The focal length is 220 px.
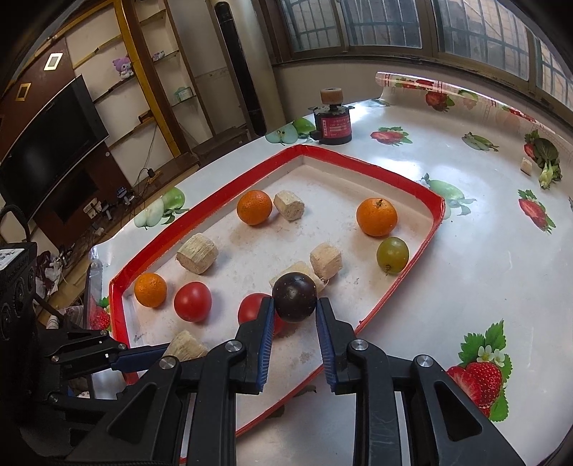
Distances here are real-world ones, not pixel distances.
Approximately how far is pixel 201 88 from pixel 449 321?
2.233 metres

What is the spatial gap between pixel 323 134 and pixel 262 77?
5.476 ft

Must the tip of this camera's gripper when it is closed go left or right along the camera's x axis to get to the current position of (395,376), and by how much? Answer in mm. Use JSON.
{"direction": "right", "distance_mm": 36}

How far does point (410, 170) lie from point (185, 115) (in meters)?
2.006

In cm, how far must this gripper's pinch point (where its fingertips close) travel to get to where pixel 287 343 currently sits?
3.4

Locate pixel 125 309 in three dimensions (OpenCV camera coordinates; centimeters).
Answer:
(-18.5, 6.9, 18.6)

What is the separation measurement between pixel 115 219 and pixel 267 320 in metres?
1.830

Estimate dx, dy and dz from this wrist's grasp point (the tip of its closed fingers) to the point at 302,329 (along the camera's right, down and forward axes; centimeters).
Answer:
(0.6, 2.2, 2.0)

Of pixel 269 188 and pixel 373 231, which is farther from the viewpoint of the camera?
pixel 269 188

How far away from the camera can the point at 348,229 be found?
0.197 metres

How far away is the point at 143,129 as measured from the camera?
138.4 cm

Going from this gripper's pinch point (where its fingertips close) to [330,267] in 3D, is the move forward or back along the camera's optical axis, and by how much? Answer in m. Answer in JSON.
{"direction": "forward", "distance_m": 0.027}

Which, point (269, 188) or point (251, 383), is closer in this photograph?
point (251, 383)

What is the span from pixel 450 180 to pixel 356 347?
0.256 metres

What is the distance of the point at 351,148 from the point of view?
0.306 meters

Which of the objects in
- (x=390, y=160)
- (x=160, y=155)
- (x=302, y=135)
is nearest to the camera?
(x=390, y=160)

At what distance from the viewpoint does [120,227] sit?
1.285m

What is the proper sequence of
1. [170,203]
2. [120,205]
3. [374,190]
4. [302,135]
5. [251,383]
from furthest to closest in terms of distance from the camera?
[120,205] → [302,135] → [170,203] → [374,190] → [251,383]

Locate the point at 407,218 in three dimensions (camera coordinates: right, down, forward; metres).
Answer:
(0.111, -0.028, 0.192)

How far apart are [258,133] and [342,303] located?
195.6 centimetres

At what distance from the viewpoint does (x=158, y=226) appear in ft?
0.898

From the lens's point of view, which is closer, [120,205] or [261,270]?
[261,270]

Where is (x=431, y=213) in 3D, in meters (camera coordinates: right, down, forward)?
(0.133, -0.032, 0.178)

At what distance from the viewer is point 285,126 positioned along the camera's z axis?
35.2cm

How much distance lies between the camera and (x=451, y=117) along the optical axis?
336mm

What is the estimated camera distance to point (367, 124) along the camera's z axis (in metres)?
0.361

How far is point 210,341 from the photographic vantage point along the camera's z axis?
15.4cm
